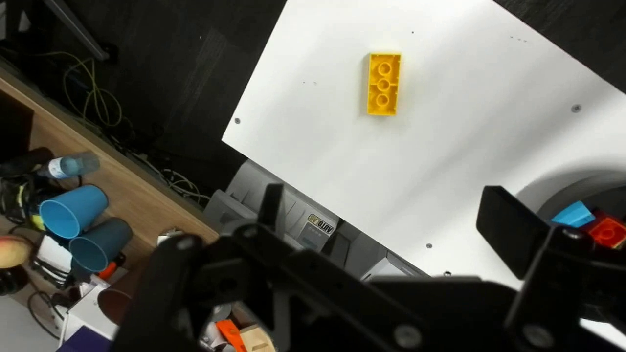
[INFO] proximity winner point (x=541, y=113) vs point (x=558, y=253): Point (x=558, y=253)
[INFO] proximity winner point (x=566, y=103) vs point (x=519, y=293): Point (x=519, y=293)
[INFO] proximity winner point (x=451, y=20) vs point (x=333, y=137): Point (x=451, y=20)
